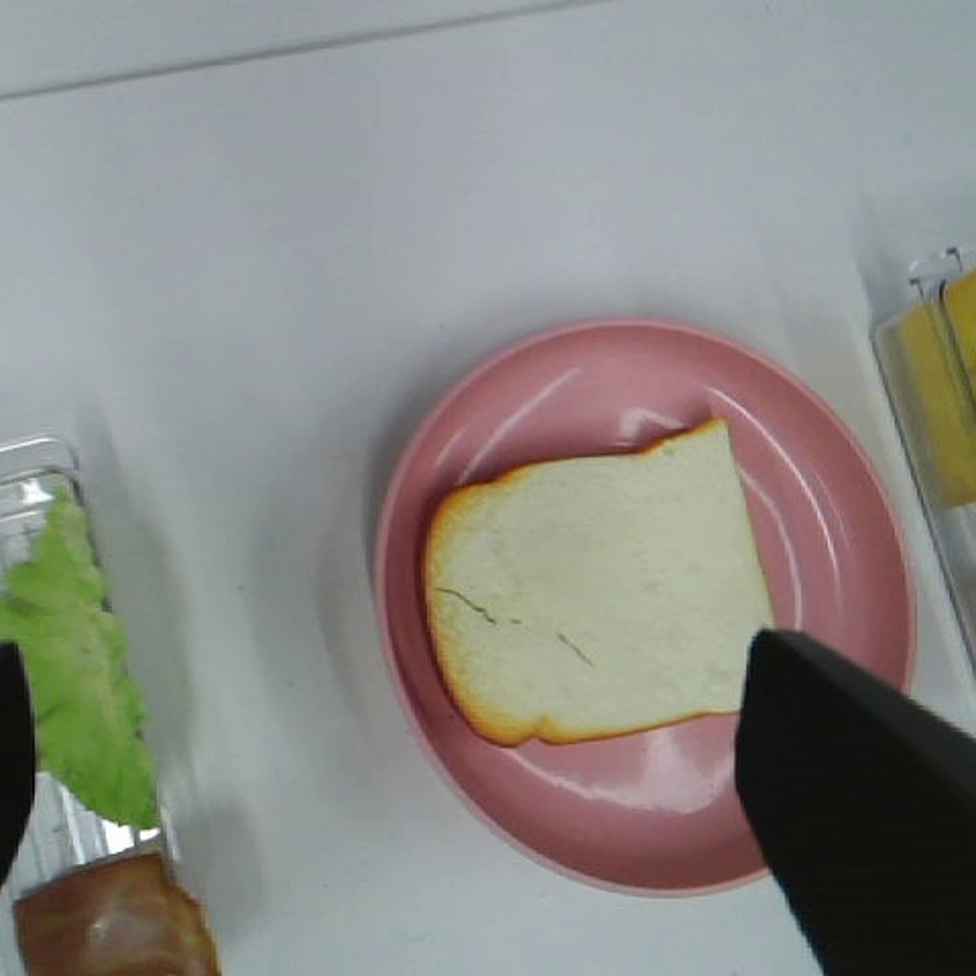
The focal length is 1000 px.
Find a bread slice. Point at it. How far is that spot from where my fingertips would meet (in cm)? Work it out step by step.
Where the fingertips would meet: pixel (383, 706), depth ≈ 12.1 cm
Bread slice: pixel (598, 604), depth ≈ 37.2 cm
Ahead = object depth - fingertip depth = 37.2 - 12.1 = 25.1 cm
Right of the fingertips ≈ 8.0 cm
Down from the fingertips ≈ 2.8 cm
Total distance = √(ahead² + right² + down²) = √(25.1² + 8.0² + 2.8²) = 26.5 cm
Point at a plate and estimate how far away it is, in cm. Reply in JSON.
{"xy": [639, 814], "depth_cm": 38.0}
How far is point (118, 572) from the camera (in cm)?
37.6
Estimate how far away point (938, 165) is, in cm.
45.3
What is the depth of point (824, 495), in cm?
40.5
